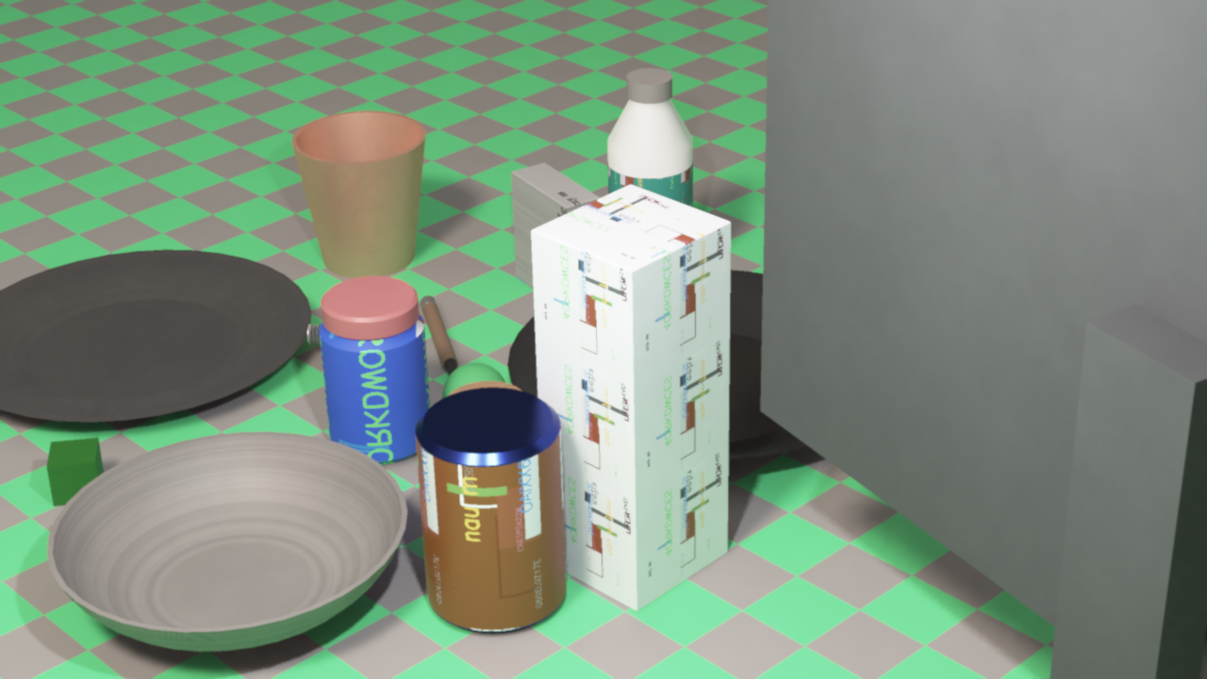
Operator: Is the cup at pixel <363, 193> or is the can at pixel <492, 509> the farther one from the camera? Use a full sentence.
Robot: Of the two, the cup at pixel <363, 193> and the can at pixel <492, 509>, the farther is the cup.
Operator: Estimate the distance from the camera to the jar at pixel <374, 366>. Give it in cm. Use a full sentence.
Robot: The distance between the camera and the jar at pixel <374, 366> comes out to 119.0 centimeters.
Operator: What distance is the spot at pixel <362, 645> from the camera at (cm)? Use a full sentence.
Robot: Measured from the camera, the spot at pixel <362, 645> is 107.6 centimeters away.
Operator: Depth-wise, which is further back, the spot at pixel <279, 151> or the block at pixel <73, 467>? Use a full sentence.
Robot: From the camera's viewpoint, the farther of the spot at pixel <279, 151> and the block at pixel <73, 467> is the spot at pixel <279, 151>.
